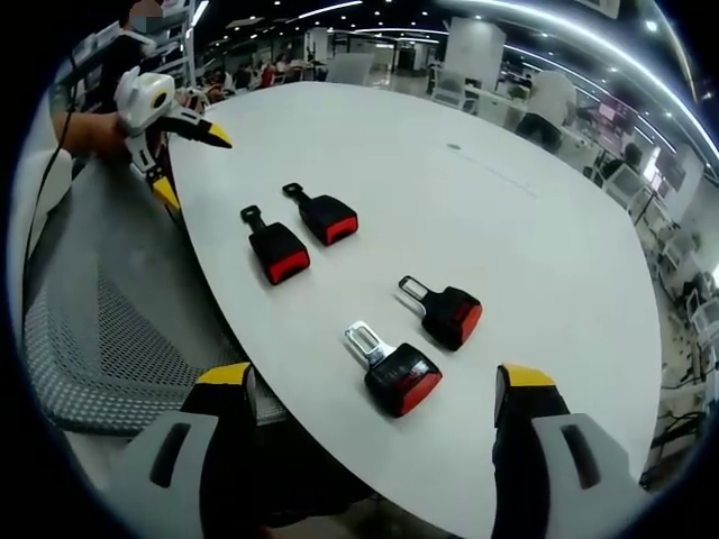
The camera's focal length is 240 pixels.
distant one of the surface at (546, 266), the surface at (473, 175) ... surface at (473, 175)
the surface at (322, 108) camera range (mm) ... 747
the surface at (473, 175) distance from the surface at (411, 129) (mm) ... 276
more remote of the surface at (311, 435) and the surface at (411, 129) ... surface at (411, 129)
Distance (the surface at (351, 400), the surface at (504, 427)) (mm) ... 140
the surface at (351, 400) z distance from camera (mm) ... 183
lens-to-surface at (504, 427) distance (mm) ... 73
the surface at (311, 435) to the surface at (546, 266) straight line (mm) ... 410
